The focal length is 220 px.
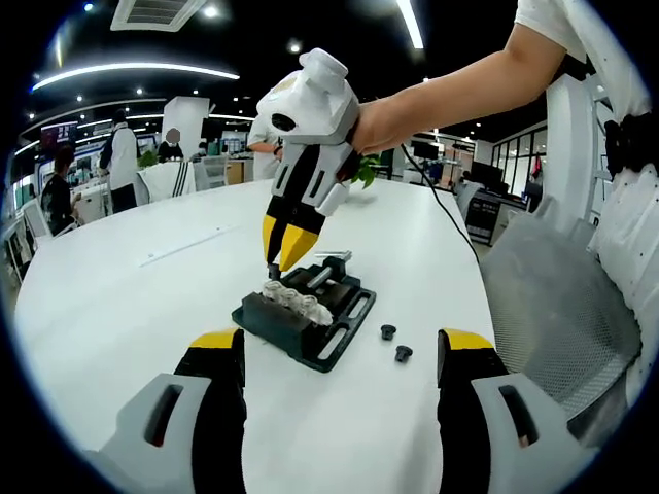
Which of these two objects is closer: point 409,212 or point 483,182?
point 409,212

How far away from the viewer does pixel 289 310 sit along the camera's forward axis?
213 millimetres

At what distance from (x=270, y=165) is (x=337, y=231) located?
1.20 meters

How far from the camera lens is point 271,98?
0.496 ft

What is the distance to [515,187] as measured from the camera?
3666mm

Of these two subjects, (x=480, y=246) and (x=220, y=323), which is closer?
(x=220, y=323)

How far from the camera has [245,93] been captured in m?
4.36

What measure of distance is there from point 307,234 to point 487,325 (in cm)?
29.5

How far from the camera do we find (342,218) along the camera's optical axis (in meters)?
0.68

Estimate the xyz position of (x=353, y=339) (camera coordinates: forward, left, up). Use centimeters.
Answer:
(23.9, -1.9, -11.8)

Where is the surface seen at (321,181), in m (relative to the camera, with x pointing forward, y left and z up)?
(0.195, 0.015, 0.053)

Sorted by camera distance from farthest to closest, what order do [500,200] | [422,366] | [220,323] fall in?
[500,200] > [220,323] > [422,366]

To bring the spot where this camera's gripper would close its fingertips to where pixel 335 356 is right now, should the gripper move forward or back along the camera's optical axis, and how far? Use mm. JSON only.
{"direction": "forward", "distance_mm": 90}

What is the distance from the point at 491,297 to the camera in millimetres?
314

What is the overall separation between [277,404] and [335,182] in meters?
0.21

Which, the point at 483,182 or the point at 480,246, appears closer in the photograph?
the point at 480,246

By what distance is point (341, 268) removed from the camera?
0.31 meters

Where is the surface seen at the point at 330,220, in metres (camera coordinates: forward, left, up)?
(0.654, 0.023, 0.058)

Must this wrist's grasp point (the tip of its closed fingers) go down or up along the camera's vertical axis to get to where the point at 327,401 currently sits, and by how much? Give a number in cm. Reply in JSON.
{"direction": "down", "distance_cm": 9.0}

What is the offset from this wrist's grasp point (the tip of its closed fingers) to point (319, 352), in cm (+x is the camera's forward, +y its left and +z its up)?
(9.4, 2.3, -6.2)

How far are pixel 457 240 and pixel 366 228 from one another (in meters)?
0.29

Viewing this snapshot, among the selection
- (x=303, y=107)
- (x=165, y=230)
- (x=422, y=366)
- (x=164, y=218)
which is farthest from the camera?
(x=164, y=218)

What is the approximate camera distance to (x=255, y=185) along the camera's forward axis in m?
1.18

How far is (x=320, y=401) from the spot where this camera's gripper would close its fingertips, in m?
0.10

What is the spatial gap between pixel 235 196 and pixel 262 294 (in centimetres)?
82.9

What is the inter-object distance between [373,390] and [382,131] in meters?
0.26

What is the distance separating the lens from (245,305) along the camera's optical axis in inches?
8.63
